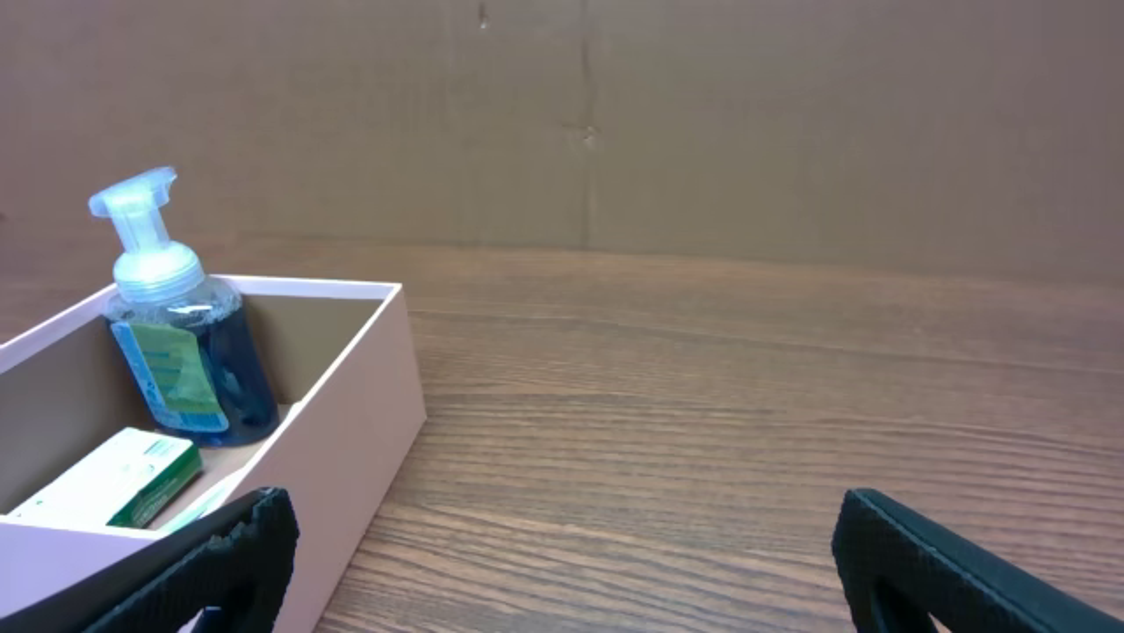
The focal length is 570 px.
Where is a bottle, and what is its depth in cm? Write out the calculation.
Pixel: (172, 308)
Edges: (112, 186), (241, 444)
Apparent span = √((241 − 112)² + (444 − 186)²) = 288 px
True span ≈ 17.0 cm
Distance from the camera = focal length × true span ÷ apparent span = 570 × 17.0 ÷ 288 = 33.6 cm
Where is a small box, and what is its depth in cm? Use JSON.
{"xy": [329, 326], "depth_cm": 36.5}
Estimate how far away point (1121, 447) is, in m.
0.352
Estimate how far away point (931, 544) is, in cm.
7.2
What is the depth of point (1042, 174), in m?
0.511
